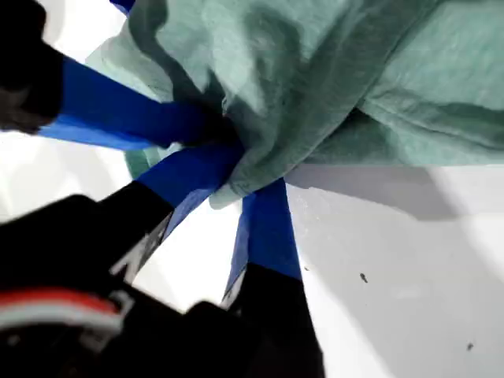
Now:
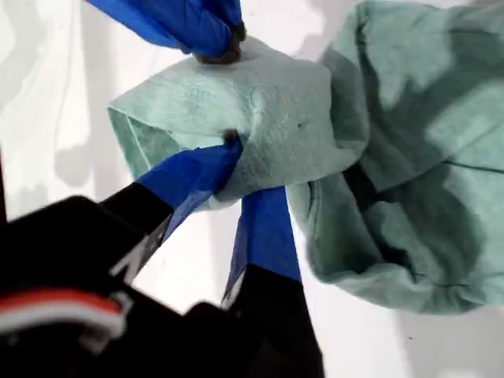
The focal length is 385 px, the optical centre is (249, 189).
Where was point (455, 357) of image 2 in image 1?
out of view
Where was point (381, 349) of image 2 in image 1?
out of view
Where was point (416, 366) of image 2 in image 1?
out of view
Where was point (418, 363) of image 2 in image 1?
out of view
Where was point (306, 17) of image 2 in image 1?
out of view
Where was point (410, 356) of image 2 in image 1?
out of view
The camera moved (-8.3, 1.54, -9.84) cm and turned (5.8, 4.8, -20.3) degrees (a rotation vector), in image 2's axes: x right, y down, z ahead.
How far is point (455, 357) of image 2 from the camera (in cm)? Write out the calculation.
Same point in image 1: out of view, so can't triangulate
Depth ~ 23.1 cm
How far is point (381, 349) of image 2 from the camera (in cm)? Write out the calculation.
Same point in image 1: out of view, so can't triangulate
Depth ~ 26.0 cm
